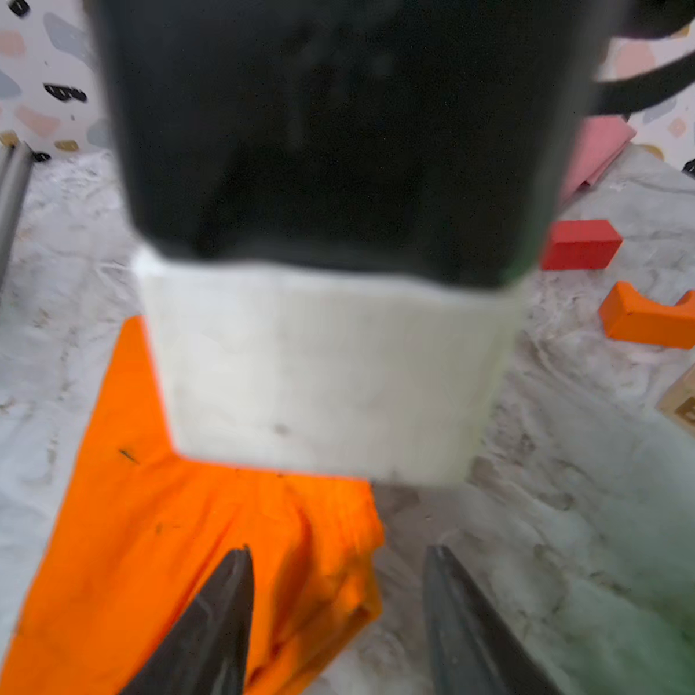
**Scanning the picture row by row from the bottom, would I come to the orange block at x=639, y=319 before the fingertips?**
no

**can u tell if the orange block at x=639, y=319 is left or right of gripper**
right

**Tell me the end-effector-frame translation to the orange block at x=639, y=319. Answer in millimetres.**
213 millimetres right, 22 millimetres down, 196 millimetres forward

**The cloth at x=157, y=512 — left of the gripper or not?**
yes

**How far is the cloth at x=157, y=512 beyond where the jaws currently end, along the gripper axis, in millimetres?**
approximately 94 millimetres

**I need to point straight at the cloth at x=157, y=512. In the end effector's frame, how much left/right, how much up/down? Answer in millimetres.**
105 millimetres left, 90 millimetres down

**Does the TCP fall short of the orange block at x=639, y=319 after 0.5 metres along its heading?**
no

